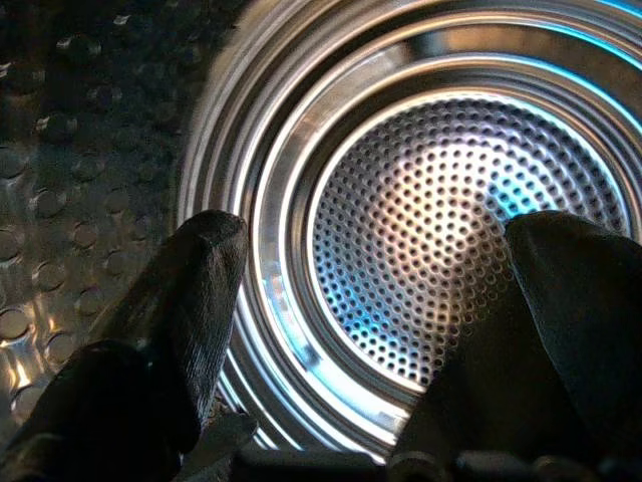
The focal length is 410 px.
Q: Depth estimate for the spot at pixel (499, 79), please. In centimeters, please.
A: 37.4 cm
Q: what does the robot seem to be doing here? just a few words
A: reaching into a metal drum
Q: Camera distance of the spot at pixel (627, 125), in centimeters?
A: 33.4 cm
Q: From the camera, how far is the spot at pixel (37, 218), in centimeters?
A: 29.1 cm
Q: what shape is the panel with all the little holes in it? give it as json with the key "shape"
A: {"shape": "round"}
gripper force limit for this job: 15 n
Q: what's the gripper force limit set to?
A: 15 n
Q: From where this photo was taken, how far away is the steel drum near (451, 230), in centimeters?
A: 42.7 cm
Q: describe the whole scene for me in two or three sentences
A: two black gripper fingers reach in from the bottom corners toward a shiny metal surface with concentric rings around a perforated center. on the left is a darker metal wall with rows of round bumps or dimples. it looks like the inside of a washer or dryer drum, with bluish and warm reflections on the metal.
